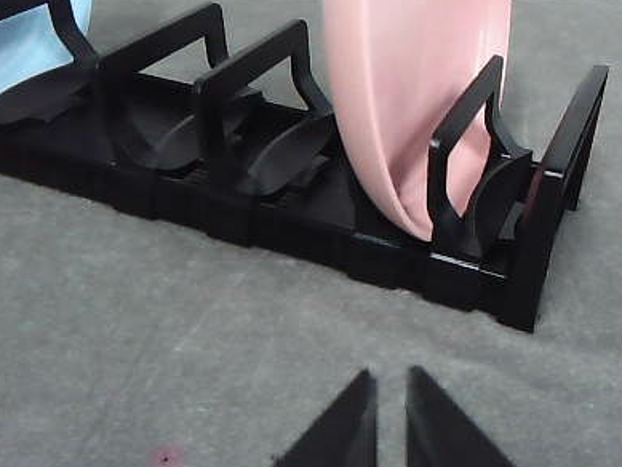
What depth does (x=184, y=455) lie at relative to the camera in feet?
0.841

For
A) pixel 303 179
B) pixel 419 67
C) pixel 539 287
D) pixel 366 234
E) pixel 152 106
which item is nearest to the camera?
pixel 539 287

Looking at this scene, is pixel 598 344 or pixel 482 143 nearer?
pixel 598 344

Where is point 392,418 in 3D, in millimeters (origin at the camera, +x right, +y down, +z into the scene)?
(30, 68, 266)

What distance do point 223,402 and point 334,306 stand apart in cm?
6.8

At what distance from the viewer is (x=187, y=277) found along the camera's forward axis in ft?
1.104

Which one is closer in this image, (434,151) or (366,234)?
(434,151)

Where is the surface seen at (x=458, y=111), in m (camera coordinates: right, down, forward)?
(0.063, -0.053, 0.304)

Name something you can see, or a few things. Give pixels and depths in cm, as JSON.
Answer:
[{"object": "rack", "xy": [266, 159], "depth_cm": 37.3}, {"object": "pink plate", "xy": [416, 31], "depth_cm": 34.8}]

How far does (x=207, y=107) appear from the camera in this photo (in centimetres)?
33.5

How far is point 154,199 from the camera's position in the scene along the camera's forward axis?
36.8cm

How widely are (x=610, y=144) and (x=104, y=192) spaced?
299mm

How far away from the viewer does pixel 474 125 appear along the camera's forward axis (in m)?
0.381

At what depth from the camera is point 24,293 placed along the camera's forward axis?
12.97 inches

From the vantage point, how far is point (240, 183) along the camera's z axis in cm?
35.2

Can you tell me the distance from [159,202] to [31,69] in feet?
0.528

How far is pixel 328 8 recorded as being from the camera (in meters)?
0.240
